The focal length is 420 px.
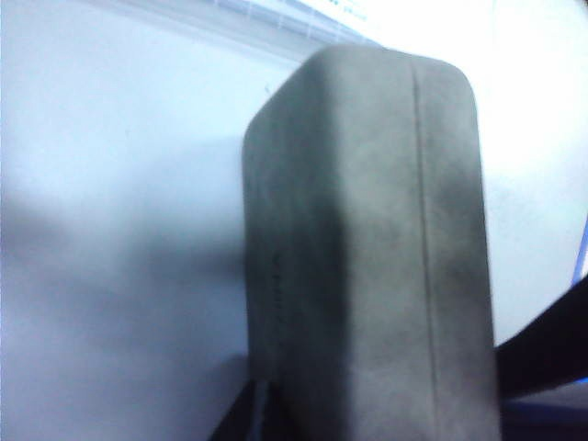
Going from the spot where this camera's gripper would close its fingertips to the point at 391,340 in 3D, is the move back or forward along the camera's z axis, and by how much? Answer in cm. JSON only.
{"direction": "back", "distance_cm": 3.3}

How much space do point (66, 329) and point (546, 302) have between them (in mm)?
197

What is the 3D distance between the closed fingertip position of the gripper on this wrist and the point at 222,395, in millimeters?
33

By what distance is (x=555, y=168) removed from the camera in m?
0.20

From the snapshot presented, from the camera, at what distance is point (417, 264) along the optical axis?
0.213 ft

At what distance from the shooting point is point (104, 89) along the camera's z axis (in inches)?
4.33

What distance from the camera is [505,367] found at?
0.264 ft

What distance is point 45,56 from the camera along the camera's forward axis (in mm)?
104

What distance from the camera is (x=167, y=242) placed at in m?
0.12

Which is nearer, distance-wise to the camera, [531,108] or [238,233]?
[238,233]

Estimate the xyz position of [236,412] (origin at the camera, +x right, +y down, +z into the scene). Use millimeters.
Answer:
(-13, 37, 81)

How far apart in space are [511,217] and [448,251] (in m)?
0.14

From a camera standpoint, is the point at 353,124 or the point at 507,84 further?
the point at 507,84

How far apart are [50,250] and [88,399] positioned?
0.04 metres

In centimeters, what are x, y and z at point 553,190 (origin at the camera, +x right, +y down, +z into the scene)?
(12.2, -1.5, 20.4)

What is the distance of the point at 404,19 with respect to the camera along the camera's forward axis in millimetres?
155

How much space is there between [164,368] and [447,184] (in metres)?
0.09

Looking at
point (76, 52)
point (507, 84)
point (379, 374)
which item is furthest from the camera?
point (507, 84)

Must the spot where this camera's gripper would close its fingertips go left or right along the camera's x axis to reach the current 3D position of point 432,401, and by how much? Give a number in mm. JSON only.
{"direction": "right", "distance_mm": 29}

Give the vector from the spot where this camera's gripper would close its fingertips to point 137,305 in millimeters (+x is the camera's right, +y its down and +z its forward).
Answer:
(-35, -15, 17)

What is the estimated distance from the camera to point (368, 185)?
0.06 meters

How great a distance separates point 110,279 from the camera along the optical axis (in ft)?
0.36

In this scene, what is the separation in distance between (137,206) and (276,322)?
0.05m

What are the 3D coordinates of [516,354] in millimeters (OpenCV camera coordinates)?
(41, 25, 79)

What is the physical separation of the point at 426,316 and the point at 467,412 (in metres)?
0.02

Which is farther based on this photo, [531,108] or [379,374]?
[531,108]

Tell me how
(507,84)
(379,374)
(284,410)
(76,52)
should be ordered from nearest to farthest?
1. (379,374)
2. (284,410)
3. (76,52)
4. (507,84)
